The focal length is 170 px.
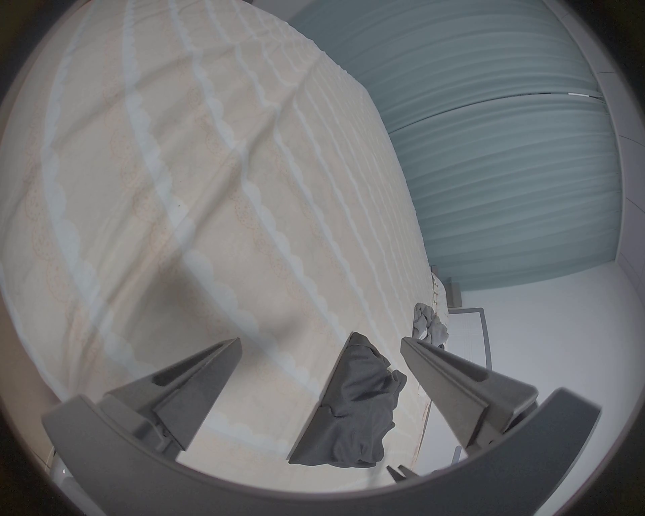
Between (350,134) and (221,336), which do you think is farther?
(350,134)

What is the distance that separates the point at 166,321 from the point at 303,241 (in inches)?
5.91

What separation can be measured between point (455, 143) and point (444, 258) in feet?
3.372

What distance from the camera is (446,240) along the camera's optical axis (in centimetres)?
138.6

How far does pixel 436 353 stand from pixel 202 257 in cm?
15.1

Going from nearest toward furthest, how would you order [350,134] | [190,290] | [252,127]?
1. [190,290]
2. [252,127]
3. [350,134]

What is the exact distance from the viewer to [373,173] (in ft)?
1.485

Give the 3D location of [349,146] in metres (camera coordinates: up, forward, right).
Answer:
(0.254, 0.354, 0.064)

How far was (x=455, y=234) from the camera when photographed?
51.85 inches

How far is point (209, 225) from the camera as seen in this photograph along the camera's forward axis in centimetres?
11.7

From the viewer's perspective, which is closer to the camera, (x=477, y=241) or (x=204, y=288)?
(x=204, y=288)

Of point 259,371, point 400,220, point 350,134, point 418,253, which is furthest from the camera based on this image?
point 418,253

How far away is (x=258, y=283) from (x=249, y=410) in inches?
4.37

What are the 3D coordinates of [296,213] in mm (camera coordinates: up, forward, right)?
(50, 194, -29)

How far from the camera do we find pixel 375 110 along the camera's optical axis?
0.849m

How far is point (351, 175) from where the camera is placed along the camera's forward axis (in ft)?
1.084

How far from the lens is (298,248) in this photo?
0.190 metres

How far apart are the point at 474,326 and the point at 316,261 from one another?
1708 millimetres

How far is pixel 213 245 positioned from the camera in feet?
0.390

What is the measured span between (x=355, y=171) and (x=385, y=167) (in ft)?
1.173

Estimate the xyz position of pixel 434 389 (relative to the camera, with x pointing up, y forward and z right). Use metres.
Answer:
(-0.057, 0.056, 0.049)

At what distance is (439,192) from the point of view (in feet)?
3.989

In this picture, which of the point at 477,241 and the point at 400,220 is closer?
the point at 400,220
